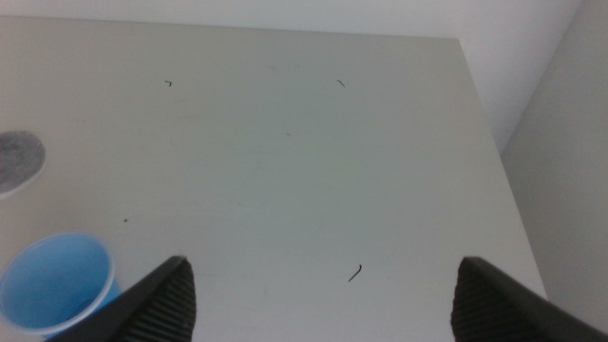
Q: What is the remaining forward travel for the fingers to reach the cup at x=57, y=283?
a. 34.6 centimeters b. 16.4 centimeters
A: b. 16.4 centimeters
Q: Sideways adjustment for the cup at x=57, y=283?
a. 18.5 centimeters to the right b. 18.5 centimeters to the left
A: b. 18.5 centimeters to the left
